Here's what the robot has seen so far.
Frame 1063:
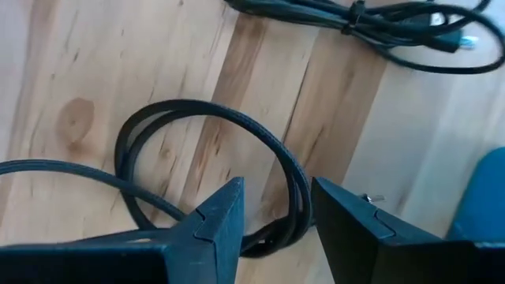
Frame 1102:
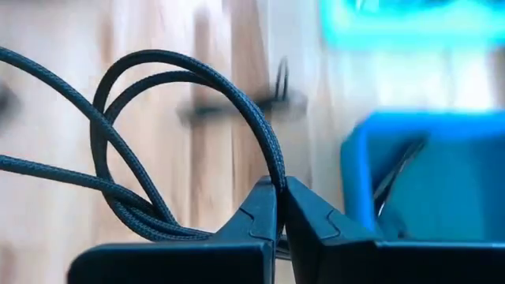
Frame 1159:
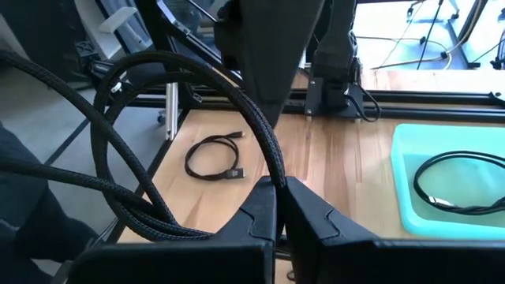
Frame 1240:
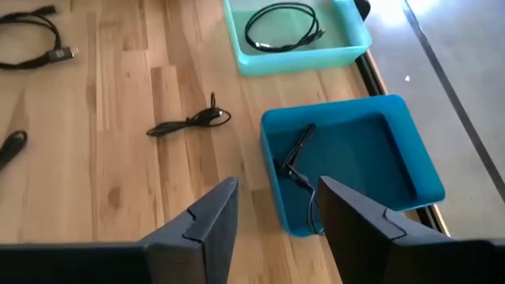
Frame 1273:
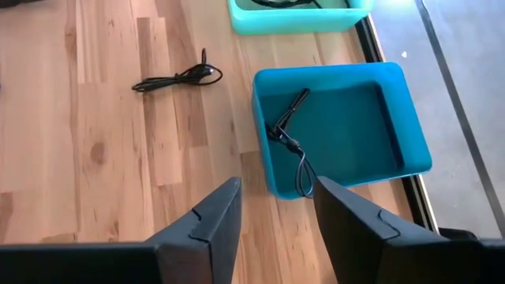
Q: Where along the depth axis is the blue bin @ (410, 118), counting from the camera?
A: 16.4 in
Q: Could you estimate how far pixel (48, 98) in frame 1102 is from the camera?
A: 10.8 in
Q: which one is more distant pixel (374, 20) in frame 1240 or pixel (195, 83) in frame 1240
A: Pixel (374, 20) in frame 1240
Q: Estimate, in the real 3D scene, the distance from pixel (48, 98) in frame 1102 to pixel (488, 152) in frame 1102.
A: 20.3 in
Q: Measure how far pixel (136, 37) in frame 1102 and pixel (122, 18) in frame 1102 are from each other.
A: 1.2 in
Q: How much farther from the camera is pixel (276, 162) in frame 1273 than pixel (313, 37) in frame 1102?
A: 3.5 in
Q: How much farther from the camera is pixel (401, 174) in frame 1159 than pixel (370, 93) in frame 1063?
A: 10.3 in
